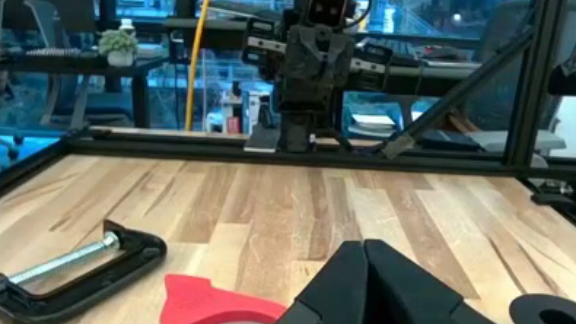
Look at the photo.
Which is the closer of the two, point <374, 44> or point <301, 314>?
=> Point <301, 314>
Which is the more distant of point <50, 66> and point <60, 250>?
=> Point <50, 66>
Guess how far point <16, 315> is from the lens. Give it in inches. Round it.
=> About 14in
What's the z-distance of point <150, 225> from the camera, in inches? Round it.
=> About 21in
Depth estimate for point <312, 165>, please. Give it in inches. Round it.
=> About 30in
